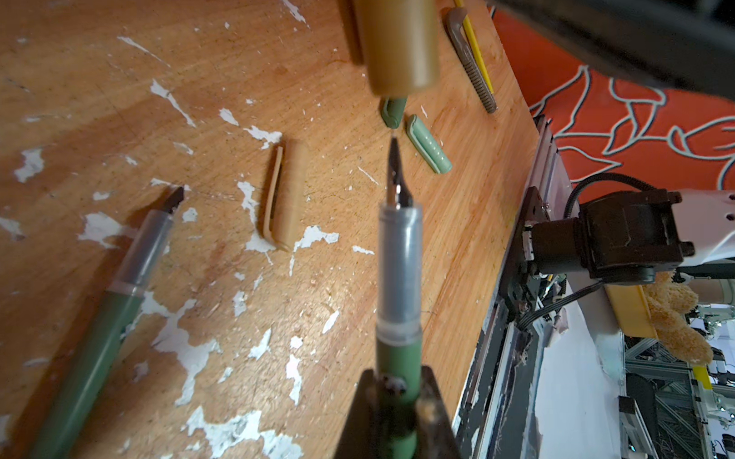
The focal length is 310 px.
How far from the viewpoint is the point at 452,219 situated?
0.288 m

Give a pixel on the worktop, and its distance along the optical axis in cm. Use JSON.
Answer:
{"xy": [65, 66], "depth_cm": 12.4}

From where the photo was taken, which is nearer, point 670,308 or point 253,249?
point 253,249

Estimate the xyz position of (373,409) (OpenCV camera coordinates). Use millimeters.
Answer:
(2, 41, 77)

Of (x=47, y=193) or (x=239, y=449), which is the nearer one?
(x=47, y=193)

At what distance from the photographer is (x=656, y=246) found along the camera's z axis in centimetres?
27.0

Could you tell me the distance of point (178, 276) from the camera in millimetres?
139

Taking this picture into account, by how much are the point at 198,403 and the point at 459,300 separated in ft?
0.675

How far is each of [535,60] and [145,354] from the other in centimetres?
64.6

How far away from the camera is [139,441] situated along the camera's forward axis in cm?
12.6

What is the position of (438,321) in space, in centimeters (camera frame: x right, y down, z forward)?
(5.9, 6.9, 25.1)

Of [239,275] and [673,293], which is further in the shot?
[673,293]

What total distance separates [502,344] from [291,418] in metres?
0.245

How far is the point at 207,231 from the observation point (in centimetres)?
14.9

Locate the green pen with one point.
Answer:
(398, 278)

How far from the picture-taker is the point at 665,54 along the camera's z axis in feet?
0.133

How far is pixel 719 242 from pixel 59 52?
1.472 ft

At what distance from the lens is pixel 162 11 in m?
0.147

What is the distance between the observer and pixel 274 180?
0.549 ft
